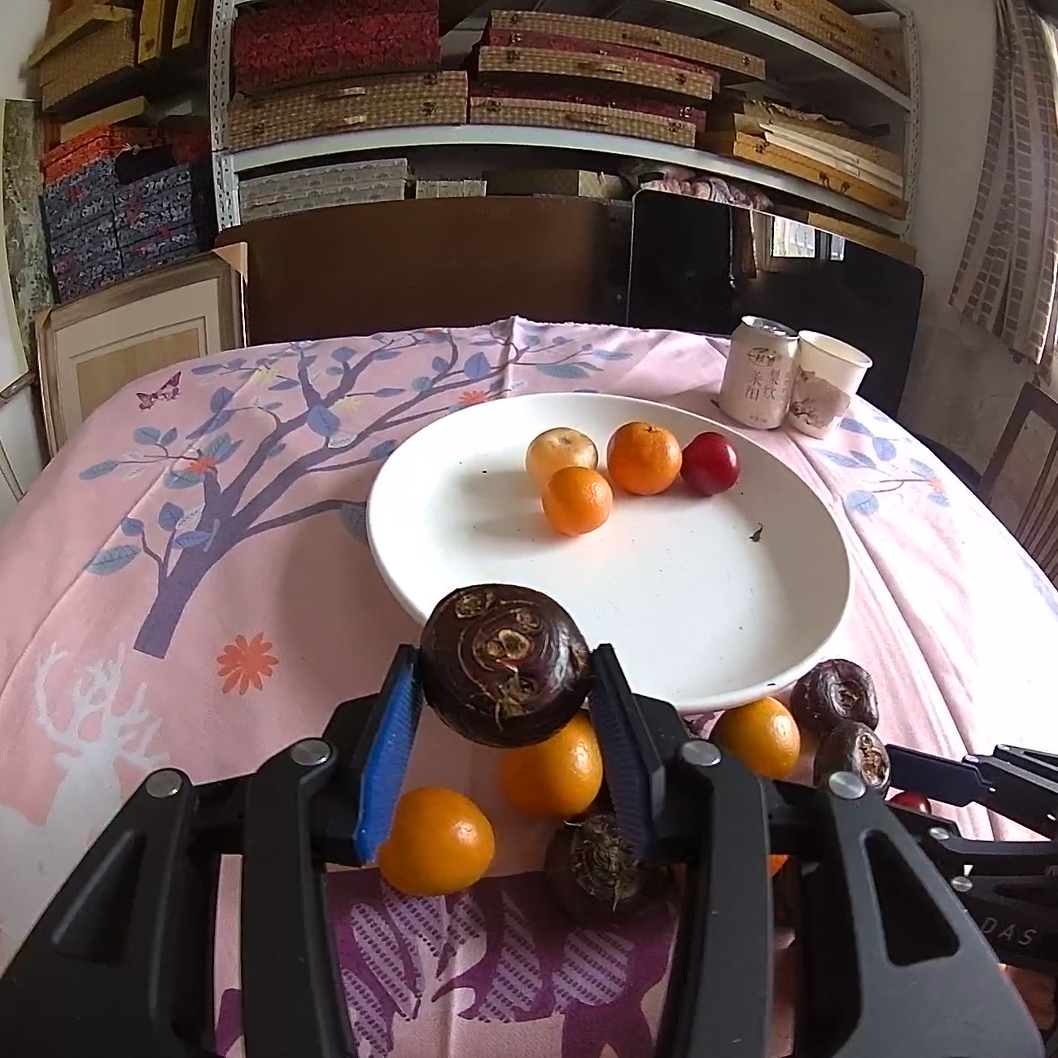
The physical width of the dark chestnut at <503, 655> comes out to 4 centimeters.
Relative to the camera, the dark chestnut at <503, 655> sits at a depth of 11 centimeters.
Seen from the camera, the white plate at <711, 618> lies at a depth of 22 centimeters.
